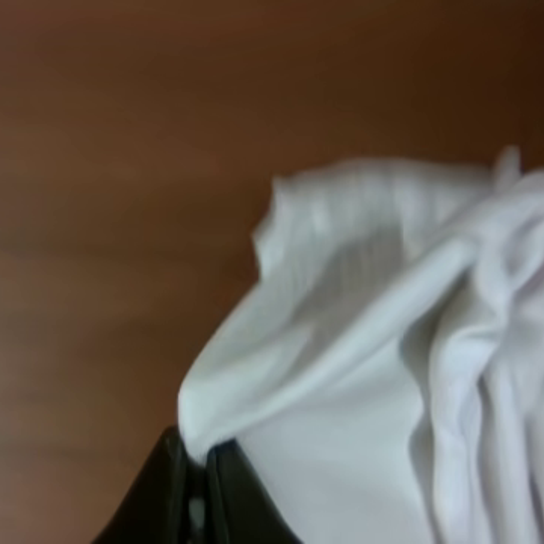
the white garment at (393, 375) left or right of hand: Right.
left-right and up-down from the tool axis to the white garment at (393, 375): Right 0.085 m, down 0.066 m.
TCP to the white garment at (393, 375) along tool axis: 0.113 m.
